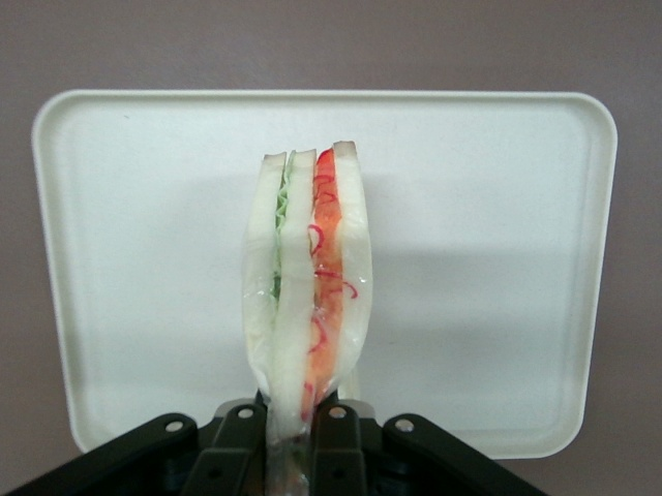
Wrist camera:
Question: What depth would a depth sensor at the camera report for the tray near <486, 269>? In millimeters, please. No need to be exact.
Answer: 288 millimetres.

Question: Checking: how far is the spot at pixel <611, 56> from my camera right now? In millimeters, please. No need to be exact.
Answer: 267 millimetres.

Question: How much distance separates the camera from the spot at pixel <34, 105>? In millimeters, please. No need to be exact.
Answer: 261 millimetres.

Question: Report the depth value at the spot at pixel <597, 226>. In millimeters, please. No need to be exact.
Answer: 286 millimetres.

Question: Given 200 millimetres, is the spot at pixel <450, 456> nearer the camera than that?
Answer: Yes.

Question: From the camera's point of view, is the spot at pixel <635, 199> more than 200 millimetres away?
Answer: Yes.

